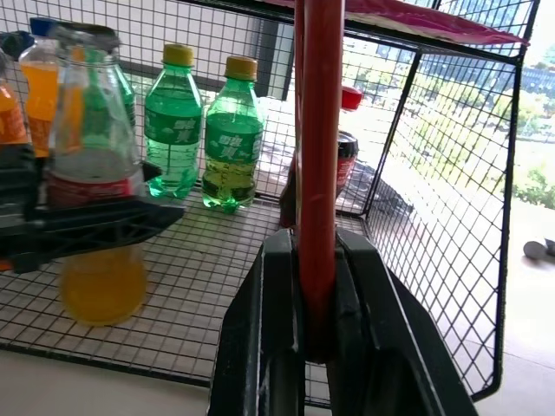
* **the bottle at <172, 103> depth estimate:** 13in
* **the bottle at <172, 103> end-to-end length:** 6in
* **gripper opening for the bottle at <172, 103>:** 2in
